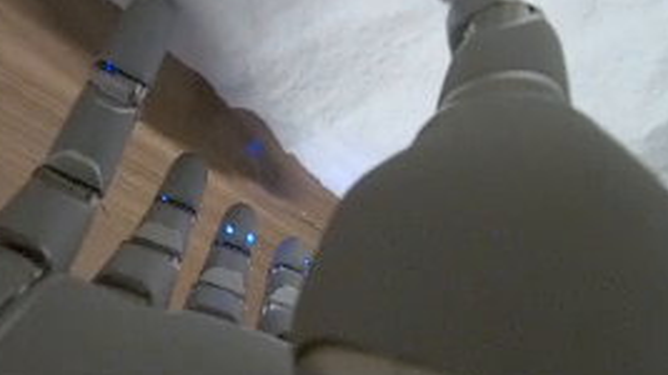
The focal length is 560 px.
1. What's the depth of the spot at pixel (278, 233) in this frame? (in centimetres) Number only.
24.6
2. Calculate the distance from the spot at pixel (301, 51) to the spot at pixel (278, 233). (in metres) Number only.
0.102
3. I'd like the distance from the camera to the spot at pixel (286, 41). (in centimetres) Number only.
16.1
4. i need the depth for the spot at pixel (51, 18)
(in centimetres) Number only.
15.8
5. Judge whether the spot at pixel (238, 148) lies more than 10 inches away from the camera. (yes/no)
no
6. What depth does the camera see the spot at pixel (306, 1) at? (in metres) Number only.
0.150
